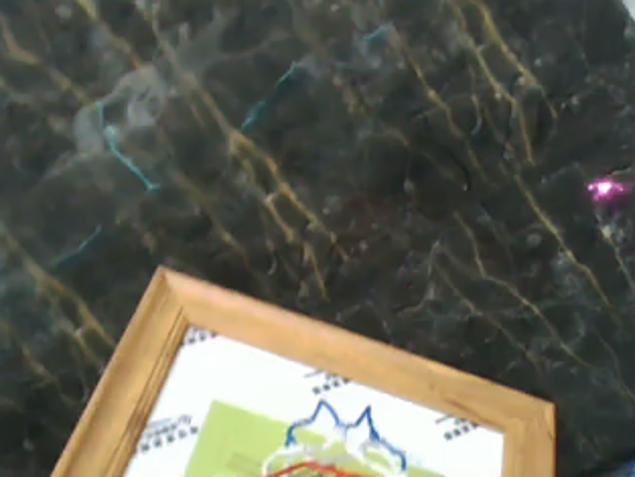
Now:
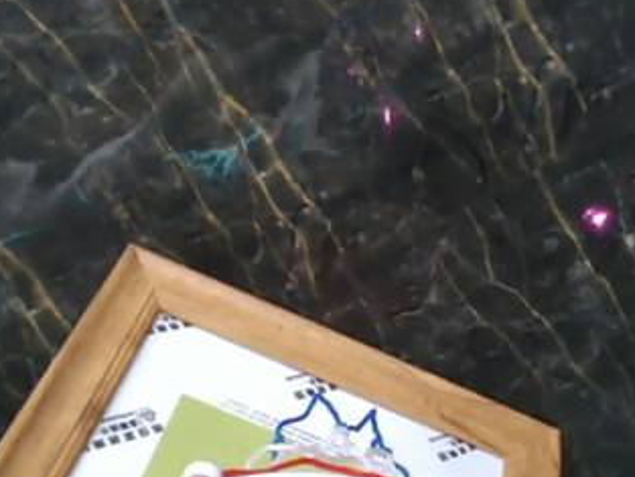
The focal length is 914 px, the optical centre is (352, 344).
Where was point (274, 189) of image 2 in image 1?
[282, 209]
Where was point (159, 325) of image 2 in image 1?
[189, 338]
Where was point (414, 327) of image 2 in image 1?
[417, 322]
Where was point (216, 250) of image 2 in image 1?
[235, 266]
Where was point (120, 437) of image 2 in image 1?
[163, 440]
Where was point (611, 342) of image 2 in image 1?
[596, 322]
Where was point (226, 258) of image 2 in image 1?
[244, 273]
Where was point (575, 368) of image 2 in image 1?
[564, 348]
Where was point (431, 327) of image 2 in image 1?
[431, 321]
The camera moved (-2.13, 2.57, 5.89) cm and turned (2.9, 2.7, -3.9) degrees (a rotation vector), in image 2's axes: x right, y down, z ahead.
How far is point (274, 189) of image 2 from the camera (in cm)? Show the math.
In image 1: (282, 209)
Lens distortion: small
Corrected for the turn = (282, 209) rotated by (-2.9, -2.7, 3.9) degrees = (247, 250)
Shift in y = 250 - 189 = 61 px
Pixels from centre = 250 - 344 = -94 px
Depth = (focal length * move down - pixels from centre * move ahead) / shift = (914 * 2.57 - (-94) * 5.89) / 61 = (2348.98 - (-553.66)) / 61 = 2902.64 / 61 = 47.6 cm
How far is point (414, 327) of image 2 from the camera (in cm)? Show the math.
In image 1: (417, 322)
Lens distortion: small
Corrected for the turn = (417, 322) rotated by (-2.9, -2.7, 3.9) degrees = (374, 371)
Shift in y = 371 - 327 = 44 px
Pixels from centre = 371 - 344 = 27 px
Depth = (focal length * move down - pixels from centre * move ahead) / shift = (914 * 2.57 - 27 * 5.89) / 44 = (2348.98 - 159.03) / 44 = 2189.95 / 44 = 49.8 cm
